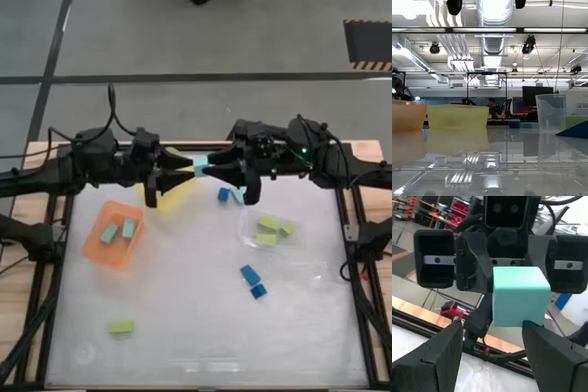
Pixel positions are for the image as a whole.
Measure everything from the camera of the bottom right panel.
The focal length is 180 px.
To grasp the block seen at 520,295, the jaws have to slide right.
